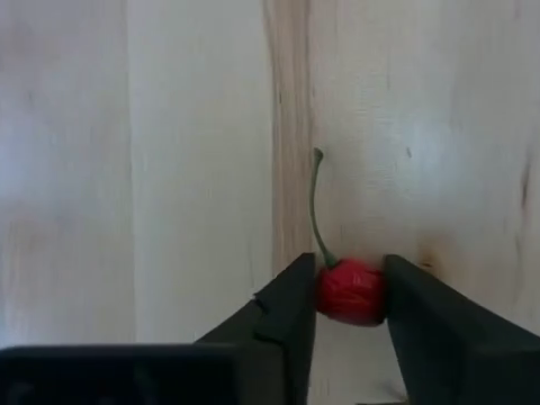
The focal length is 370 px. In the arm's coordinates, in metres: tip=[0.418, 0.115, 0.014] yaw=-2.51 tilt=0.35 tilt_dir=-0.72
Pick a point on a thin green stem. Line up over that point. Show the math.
Thin green stem: pixel (316, 221)
Where the gripper would land: (349, 271)
Gap right in the picture ≈ -0.011 m
Gap up in the picture ≈ 0.014 m
Picture right, in the arm's axes = (cos(yaw), sin(yaw)) = (cos(-2.51), sin(-2.51)) = (-0.807, -0.590)
Picture up, in the arm's axes = (-sin(yaw), cos(yaw)) = (0.590, -0.807)
Move = gap right × picture right + gap up × picture up = -0.011 × (-0.807, -0.590) + 0.014 × (0.590, -0.807) = (0.017, -0.005) m
New position = tip + move = (0.418, 0.115) + (0.017, -0.005) = (0.435, 0.110) m
Length of the move = √(0.017² + (-0.005)²) = 0.018 m
Lined up before moving (within 0.02 m)? 0.018 < 0.02, so yes
